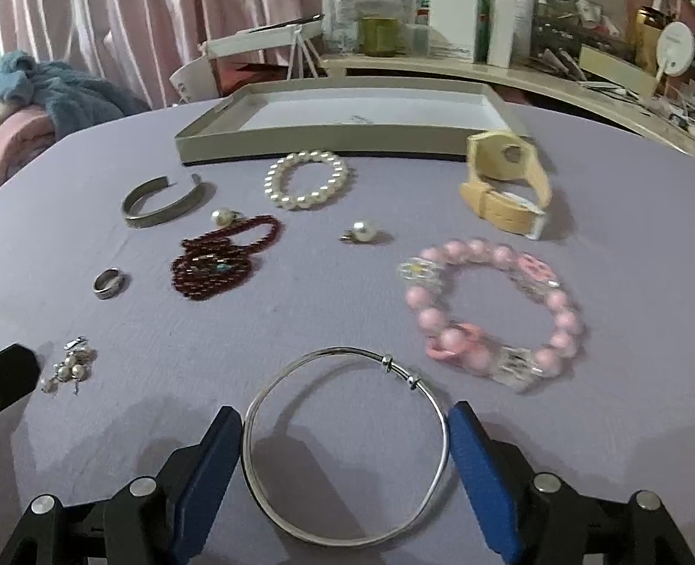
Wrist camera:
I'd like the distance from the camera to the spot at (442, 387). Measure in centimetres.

13.5 centimetres

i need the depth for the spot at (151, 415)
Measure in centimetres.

13.0 centimetres

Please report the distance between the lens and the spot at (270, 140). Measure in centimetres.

28.0 centimetres

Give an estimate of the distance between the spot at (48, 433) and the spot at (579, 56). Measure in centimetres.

119.3 centimetres

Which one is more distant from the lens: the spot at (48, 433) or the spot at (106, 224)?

the spot at (106, 224)

